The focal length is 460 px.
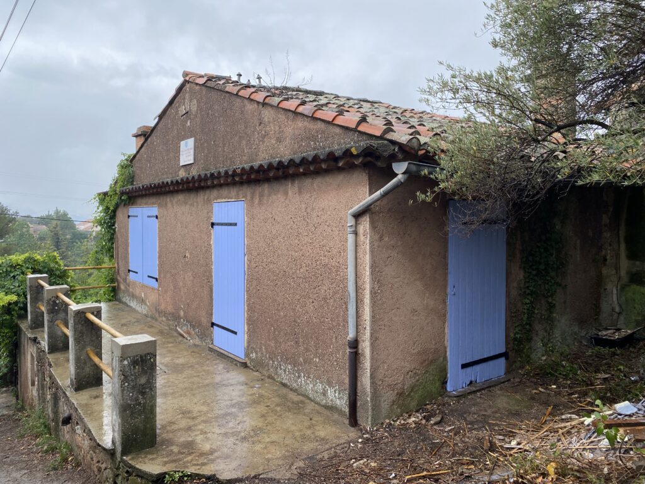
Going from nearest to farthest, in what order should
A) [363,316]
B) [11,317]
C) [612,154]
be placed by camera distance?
1. [612,154]
2. [363,316]
3. [11,317]

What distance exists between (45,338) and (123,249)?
4.08 metres

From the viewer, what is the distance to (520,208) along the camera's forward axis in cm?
592

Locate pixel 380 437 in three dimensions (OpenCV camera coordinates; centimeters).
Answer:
(55, 186, 440)

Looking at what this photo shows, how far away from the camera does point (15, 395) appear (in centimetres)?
1062

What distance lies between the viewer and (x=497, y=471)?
3.68 m

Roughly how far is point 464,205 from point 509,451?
8.25ft

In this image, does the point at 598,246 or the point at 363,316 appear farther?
the point at 598,246

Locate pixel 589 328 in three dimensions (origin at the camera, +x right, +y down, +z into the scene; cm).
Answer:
(403, 130, 698)

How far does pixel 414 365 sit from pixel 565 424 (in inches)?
57.7

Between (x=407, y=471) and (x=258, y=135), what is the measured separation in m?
4.40

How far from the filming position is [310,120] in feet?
17.3

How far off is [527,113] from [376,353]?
2577 millimetres

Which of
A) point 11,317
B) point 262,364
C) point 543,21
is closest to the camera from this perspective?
point 543,21

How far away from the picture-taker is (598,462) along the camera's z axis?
3.43 metres

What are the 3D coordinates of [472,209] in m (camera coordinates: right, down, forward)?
(1.66, -0.36, 5.12)

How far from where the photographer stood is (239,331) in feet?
21.7

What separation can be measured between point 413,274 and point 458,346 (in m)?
1.09

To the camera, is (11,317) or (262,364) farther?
(11,317)

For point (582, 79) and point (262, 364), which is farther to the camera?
point (262, 364)

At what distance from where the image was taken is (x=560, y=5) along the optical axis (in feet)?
12.2

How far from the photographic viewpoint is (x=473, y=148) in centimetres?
390

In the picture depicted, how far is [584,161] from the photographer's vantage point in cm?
332
